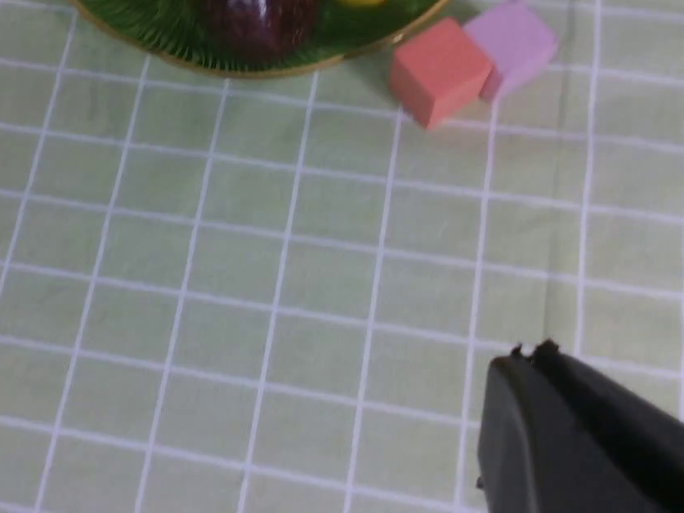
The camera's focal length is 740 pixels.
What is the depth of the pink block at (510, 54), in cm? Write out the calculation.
Real size ~ 4.1 cm
Edges: (485, 12), (527, 81)
Size in pixels = sqrt((527 - 485)**2 + (81 - 12)**2) = 81 px
Distance from the camera = focal length * real size / size in pixels = 740 * 4.1 / 81 = 37.5 cm
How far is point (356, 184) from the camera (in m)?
0.384
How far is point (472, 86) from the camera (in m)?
0.369
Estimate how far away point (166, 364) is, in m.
0.368
